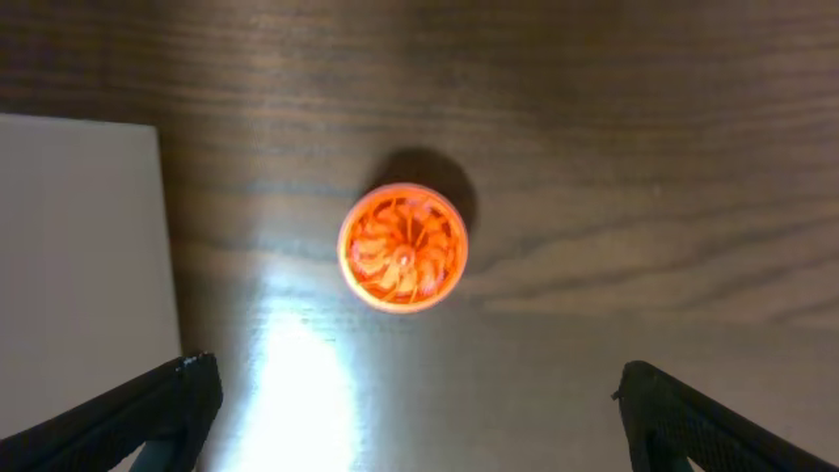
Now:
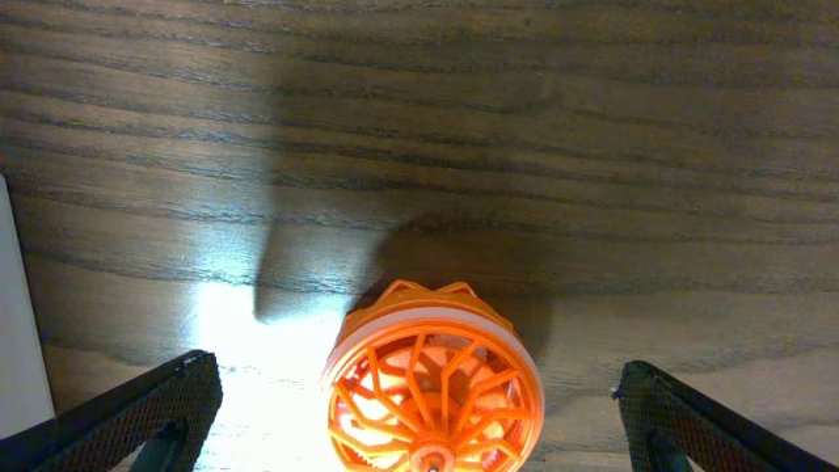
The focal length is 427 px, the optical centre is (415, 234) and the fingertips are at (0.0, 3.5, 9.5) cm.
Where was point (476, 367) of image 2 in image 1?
[427, 218]
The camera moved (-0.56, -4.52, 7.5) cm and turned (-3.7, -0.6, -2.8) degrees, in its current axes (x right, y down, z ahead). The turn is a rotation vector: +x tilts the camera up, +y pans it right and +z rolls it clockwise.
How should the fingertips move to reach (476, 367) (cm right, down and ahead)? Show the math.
Same point in image 1: (427, 218)
Lens distortion: small
With the camera's turn undone = (427, 218) rotated by (3.7, 0.6, 2.8) degrees = (433, 191)
Parallax in y = 191 - 367 = -176 px
Pixels from centre = 191 - 234 = -43 px
Depth = (focal length * move down - pixels from centre * move ahead) / parallax = (427 * (-4.52) - (-43) * 7.5) / (-176) = (-1930.04 - (-322.5)) / (-176) = -1607.54 / (-176) = 9.1 cm
Right of the camera = (x - centre x) * depth / focal length = (476 - 415) * 9.1 / 427 = 1.3 cm
Down from the camera = (y - centre y) * depth / focal length = (367 - 234) * 9.1 / 427 = 2.8 cm
From the fingertips = (right, down, depth) - fingertips = (1.3, 2.8, 9.1) - (0.0, 3.5, 9.5) = (1.3, -0.7, -0.4) cm
Between the fingers? yes
